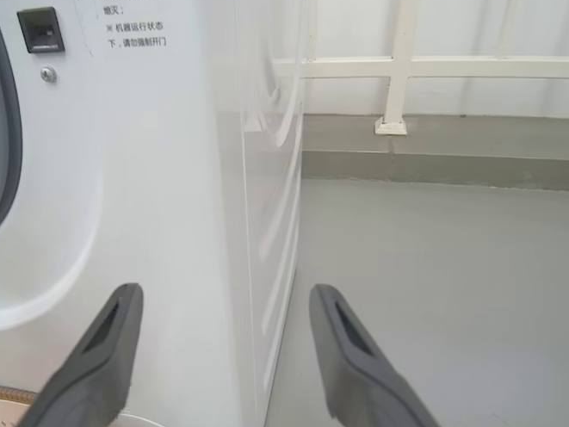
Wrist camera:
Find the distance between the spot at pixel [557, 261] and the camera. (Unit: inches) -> 32.7 inches
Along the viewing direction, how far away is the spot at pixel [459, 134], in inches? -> 45.4 inches
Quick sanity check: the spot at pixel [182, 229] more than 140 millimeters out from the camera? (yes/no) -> yes
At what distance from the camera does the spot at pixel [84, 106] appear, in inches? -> 9.2 inches
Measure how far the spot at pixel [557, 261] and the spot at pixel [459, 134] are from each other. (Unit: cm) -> 43.1 centimeters
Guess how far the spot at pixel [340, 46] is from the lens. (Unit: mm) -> 1172 millimeters
